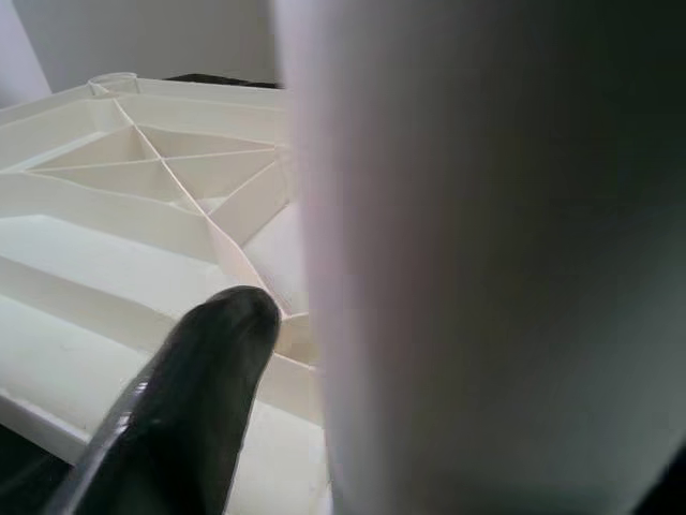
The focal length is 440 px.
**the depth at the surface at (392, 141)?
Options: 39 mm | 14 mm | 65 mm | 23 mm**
65 mm

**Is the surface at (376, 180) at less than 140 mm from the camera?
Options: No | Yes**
Yes

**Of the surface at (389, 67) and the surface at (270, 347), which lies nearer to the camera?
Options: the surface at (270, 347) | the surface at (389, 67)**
the surface at (389, 67)

